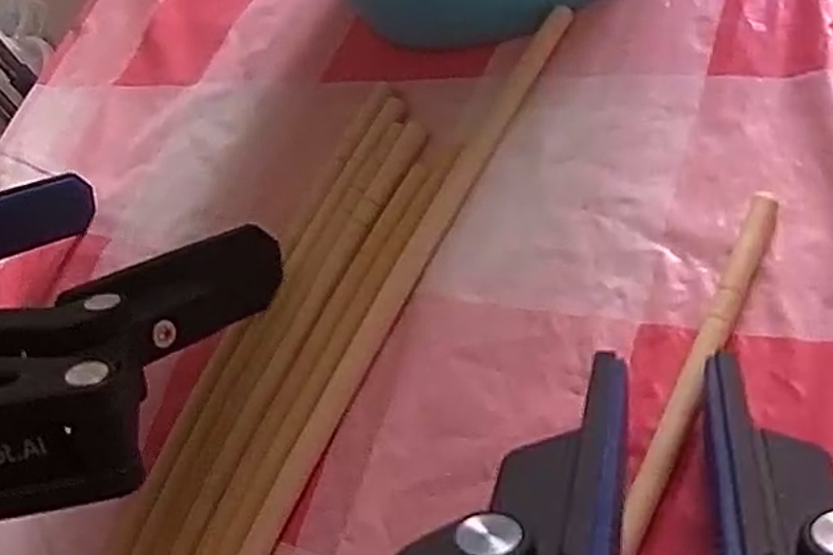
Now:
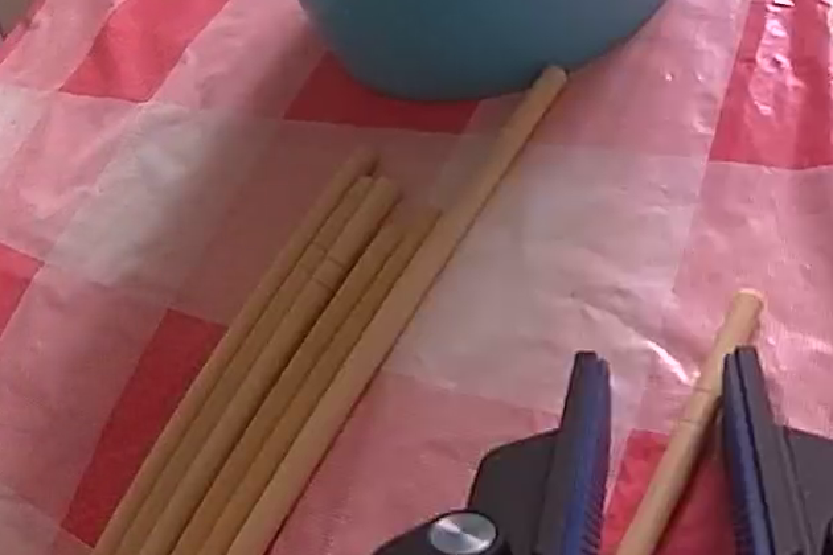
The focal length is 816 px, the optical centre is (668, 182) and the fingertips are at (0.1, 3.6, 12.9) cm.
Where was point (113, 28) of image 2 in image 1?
[158, 22]
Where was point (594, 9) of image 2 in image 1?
out of view
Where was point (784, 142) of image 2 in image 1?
[776, 53]
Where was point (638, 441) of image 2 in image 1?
[647, 333]
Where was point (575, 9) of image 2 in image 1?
out of view
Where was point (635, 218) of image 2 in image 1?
[639, 134]
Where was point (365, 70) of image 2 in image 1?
[389, 27]
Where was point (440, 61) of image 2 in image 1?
[454, 9]
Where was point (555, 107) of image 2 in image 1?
[564, 42]
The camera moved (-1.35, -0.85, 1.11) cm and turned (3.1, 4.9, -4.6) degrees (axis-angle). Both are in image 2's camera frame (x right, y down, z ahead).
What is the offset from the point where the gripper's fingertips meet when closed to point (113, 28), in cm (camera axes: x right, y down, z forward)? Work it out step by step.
In image 1: (158, 22)
Lens distortion: too large to triangulate
Depth ≈ 22.8 cm
Right of the camera ≈ -19.0 cm
Down from the camera ≈ -5.3 cm
Offset = (right, down, depth) - fingertips = (-19.0, -5.3, 22.8) - (0.1, 3.6, 12.9) = (-19.1, -8.9, 9.9) cm
If I closed now, would that point be between the fingertips? no
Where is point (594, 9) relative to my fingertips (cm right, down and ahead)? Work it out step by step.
In image 1: out of view, so can't triangulate
Depth ≈ 17.4 cm
Right of the camera = (x - centre x) * depth / focal length = (594 - 668) * 17.4 / 816 = -1.6 cm
Down from the camera = (y - centre y) * depth / focal length = (9 - 182) * 17.4 / 816 = -3.7 cm
Offset = (right, down, depth) - fingertips = (-1.6, -3.7, 17.4) - (0.1, 3.6, 12.9) = (-1.7, -7.3, 4.5) cm
If I closed now, would that point be between the fingertips? no
